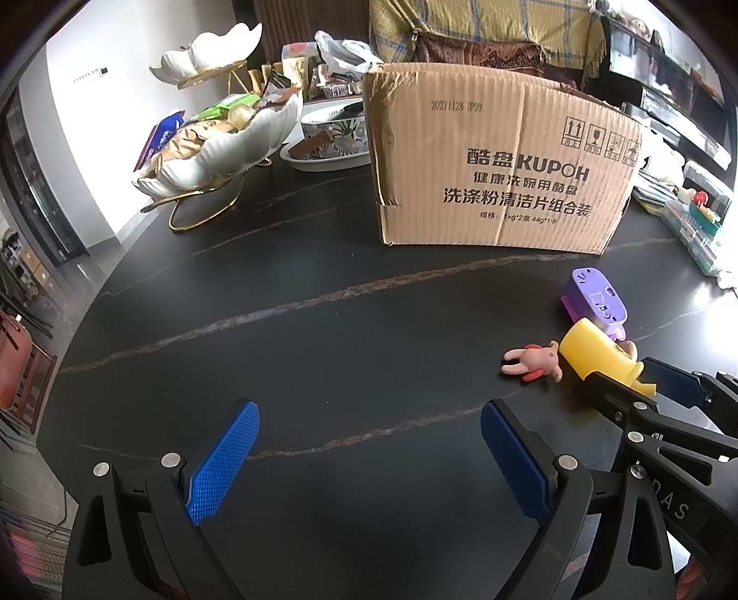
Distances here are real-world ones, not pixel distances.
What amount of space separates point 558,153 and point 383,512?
10.38 inches

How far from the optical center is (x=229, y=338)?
0.21 meters

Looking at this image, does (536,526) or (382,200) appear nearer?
(536,526)

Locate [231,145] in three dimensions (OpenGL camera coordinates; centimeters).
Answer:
(-15.4, 19.6, -24.7)

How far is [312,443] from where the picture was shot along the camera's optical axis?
6.22 inches

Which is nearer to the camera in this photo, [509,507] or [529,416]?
[509,507]

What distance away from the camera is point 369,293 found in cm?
22.3

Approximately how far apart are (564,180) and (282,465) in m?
0.29

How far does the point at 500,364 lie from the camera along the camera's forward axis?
0.17 m

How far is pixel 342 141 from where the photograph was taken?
35.2cm

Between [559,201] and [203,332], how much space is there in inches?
12.77

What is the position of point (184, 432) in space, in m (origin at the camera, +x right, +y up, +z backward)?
(-0.136, -0.082, -0.166)

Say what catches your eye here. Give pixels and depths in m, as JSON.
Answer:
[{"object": "popsicle", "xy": [595, 358], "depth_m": 0.135}, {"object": "patterned dish", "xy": [328, 138], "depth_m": 0.350}, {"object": "white shell-shaped stand", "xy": [222, 143], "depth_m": 0.236}]

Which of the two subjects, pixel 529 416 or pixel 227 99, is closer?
pixel 529 416

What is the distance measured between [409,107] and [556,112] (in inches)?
4.08

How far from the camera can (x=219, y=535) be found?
0.12 metres

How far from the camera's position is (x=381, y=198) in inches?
8.25

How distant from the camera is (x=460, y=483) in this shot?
0.13m
